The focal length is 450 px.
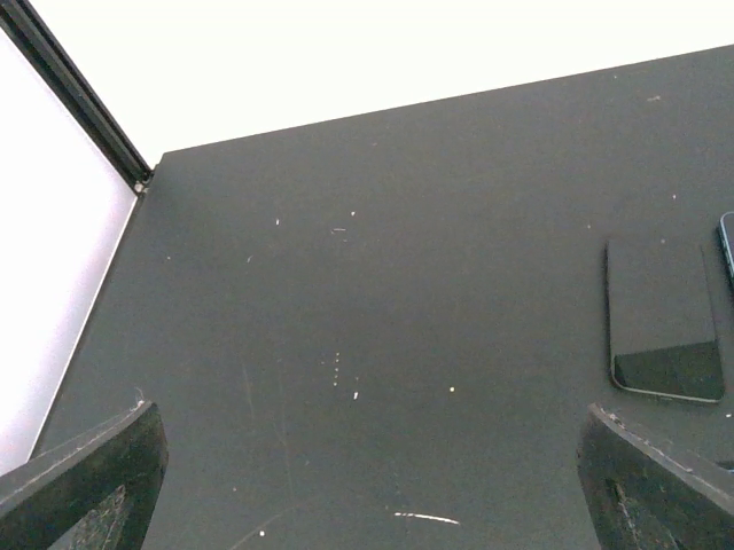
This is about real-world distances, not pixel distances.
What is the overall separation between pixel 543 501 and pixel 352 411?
0.474 ft

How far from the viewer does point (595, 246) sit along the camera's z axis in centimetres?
39.5

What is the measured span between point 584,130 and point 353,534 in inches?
18.01

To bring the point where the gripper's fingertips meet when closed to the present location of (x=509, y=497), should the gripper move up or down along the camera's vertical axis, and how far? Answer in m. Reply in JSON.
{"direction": "down", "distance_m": 0.110}

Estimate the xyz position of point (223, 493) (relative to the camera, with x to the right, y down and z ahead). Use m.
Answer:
(-0.107, 0.159, 0.329)

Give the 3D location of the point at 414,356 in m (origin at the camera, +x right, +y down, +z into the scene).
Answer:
(0.037, 0.064, 0.366)

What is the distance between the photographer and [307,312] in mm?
414

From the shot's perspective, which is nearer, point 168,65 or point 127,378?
point 127,378

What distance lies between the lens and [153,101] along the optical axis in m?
0.57

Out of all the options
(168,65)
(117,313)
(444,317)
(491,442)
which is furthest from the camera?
(168,65)

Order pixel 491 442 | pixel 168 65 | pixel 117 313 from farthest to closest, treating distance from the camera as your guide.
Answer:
pixel 168 65 > pixel 117 313 > pixel 491 442

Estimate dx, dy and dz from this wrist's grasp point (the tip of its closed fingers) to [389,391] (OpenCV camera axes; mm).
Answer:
(16, 55, 257)

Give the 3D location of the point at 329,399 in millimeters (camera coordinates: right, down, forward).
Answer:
(-31, 96, 358)

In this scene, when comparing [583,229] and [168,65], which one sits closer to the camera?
[583,229]

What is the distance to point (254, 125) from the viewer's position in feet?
1.98

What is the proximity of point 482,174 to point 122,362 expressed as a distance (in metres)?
0.41

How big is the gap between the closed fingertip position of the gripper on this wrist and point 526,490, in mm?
245

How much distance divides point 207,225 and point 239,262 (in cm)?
8.3

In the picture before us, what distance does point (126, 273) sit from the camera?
494mm

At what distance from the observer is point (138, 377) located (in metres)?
0.41

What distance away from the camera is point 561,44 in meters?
0.53

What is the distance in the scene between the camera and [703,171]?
1.386 ft

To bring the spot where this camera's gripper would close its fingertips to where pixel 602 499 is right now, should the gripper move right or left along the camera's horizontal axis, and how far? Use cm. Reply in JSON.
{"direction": "right", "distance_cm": 4.4}

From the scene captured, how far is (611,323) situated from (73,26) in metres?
0.63

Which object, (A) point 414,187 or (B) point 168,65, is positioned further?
(B) point 168,65

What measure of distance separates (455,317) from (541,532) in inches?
6.52

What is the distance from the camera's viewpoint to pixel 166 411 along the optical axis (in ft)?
1.25
